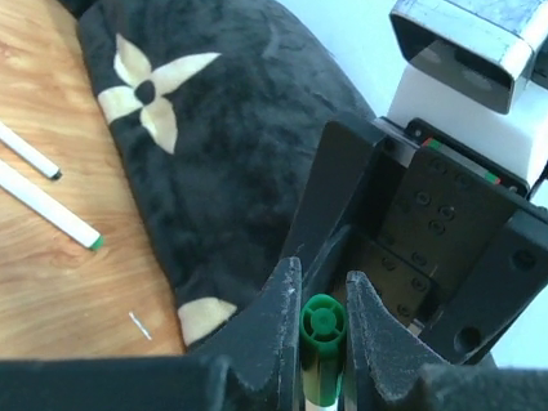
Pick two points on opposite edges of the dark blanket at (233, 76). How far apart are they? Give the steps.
Real size ≈ 24.5 cm
Edges: (112, 133), (316, 39)
Apparent size = √((316 - 112)² + (133 - 39)²) = 225 px
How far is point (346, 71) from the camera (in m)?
0.77
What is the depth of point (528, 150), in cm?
16.6
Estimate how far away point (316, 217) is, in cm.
18.5
